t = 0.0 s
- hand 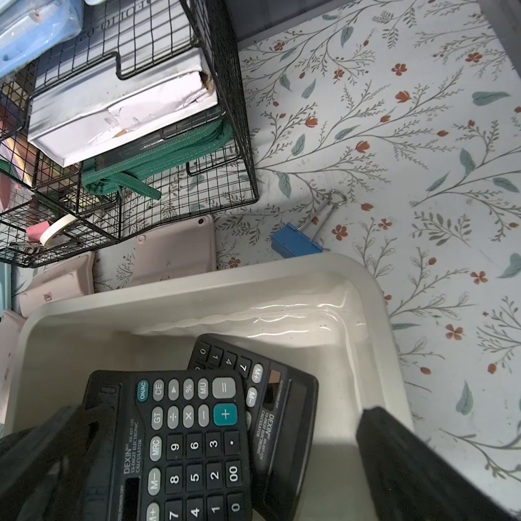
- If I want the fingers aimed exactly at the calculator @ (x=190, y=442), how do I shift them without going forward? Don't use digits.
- Left by three centimetres, then down by seventeen centimetres
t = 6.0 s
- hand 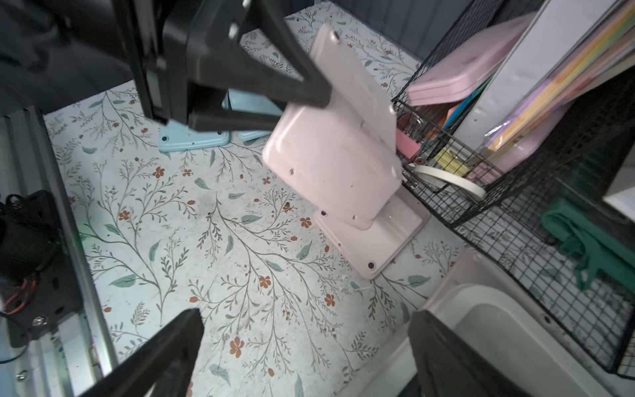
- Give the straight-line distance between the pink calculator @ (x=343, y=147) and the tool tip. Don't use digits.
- Eleven centimetres
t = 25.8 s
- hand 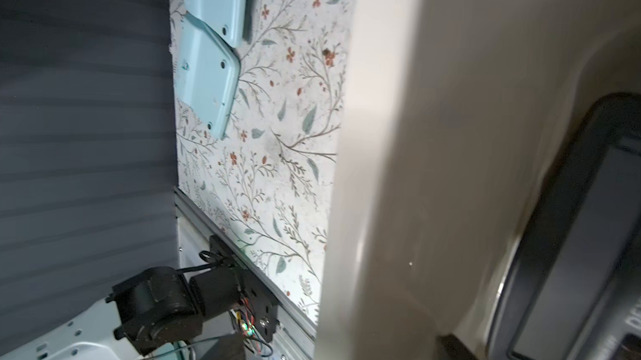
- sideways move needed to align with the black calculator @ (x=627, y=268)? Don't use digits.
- Right by ten centimetres
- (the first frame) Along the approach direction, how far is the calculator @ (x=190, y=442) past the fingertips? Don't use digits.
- Ten centimetres
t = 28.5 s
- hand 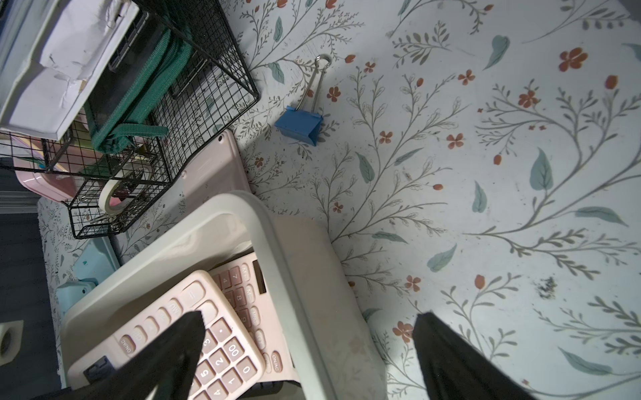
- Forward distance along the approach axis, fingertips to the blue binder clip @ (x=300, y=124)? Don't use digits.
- Twenty-one centimetres
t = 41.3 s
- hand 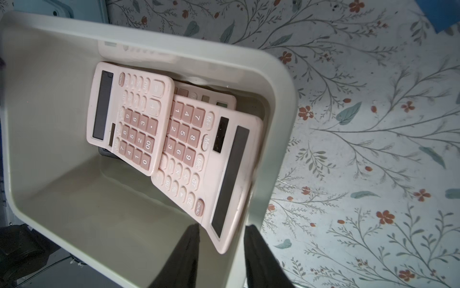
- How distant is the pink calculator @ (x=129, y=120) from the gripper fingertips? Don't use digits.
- Nineteen centimetres
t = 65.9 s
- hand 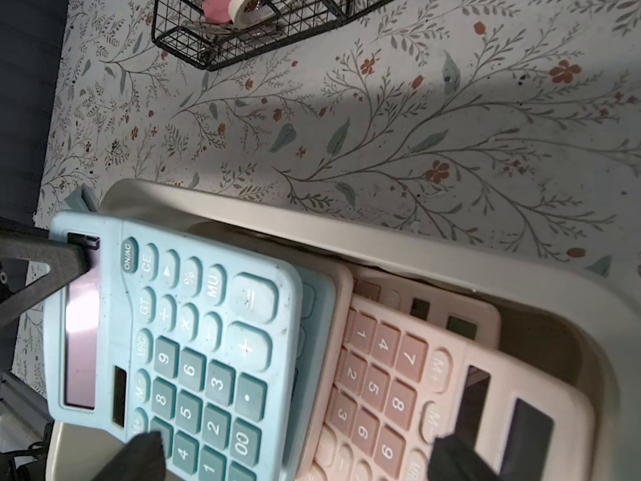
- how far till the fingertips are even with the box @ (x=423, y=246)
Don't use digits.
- Five centimetres
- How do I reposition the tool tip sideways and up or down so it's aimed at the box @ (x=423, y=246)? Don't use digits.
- Right by four centimetres, then up by three centimetres
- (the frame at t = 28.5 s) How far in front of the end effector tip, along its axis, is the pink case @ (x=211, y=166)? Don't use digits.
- Twenty-five centimetres
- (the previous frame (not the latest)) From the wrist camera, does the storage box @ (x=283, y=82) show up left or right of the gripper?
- Right
